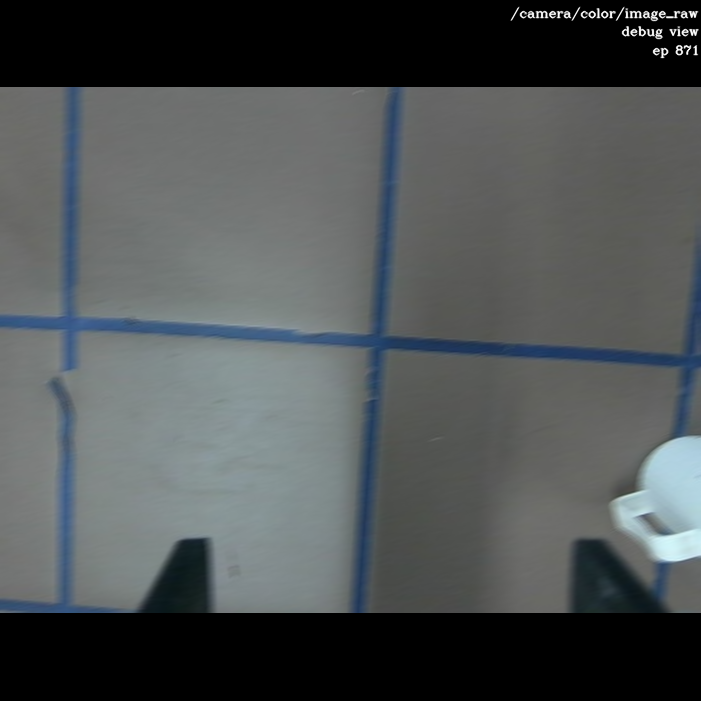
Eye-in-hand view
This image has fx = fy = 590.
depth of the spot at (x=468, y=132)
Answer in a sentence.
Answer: In camera coordinates, the spot at (x=468, y=132) has a depth of 442 millimetres.
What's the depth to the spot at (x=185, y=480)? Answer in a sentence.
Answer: Relative to the camera, the spot at (x=185, y=480) sits at a depth of 474 millimetres.
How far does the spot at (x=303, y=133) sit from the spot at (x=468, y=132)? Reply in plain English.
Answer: Straight-line distance, the spot at (x=468, y=132) to the spot at (x=303, y=133): 123 millimetres.
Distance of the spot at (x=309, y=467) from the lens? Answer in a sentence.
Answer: The estimated depth of the spot at (x=309, y=467) from the camera is 472 millimetres.
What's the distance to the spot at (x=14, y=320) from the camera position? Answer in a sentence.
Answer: The estimated depth of the spot at (x=14, y=320) from the camera is 459 millimetres.
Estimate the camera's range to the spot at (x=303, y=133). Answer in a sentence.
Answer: From where the picture was taken, the spot at (x=303, y=133) is about 442 millimetres away.
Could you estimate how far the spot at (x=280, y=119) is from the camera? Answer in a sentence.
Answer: The camera sees the spot at (x=280, y=119) at a depth of 441 millimetres.
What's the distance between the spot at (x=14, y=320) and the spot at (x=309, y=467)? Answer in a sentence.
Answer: From the spot at (x=14, y=320) to the spot at (x=309, y=467) it is 258 millimetres.
